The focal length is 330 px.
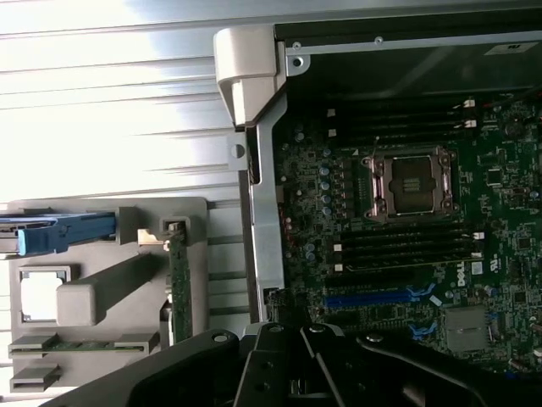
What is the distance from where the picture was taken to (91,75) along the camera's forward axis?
0.364 m

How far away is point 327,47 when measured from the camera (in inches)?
7.82

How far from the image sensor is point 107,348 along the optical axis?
0.341 meters

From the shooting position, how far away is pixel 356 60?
227 mm

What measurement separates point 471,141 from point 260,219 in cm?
27.6

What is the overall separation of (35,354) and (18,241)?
0.647 ft

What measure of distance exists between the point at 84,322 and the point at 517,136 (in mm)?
437

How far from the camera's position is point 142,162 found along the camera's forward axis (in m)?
0.367

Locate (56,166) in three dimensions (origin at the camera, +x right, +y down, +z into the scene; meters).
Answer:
(-0.238, -0.046, 0.368)

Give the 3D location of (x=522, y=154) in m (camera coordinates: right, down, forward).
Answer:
(0.269, -0.056, 0.352)

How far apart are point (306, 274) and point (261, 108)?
0.667 feet

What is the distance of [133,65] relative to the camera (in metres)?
0.363

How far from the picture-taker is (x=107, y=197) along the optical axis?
369mm

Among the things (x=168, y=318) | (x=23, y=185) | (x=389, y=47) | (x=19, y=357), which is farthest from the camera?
(x=23, y=185)

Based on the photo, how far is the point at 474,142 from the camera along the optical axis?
351 millimetres

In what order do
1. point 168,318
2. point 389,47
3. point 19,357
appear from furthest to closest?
point 19,357
point 168,318
point 389,47

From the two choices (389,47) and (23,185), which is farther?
(23,185)

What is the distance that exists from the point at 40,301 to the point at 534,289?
530 millimetres

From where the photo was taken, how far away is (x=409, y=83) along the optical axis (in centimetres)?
30.9

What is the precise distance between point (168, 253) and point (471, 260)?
327 mm

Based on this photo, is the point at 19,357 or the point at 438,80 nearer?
the point at 438,80

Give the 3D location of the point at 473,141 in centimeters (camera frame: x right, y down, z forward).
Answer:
(21.6, -7.1, 35.1)

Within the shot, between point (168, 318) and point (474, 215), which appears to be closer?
point (168, 318)
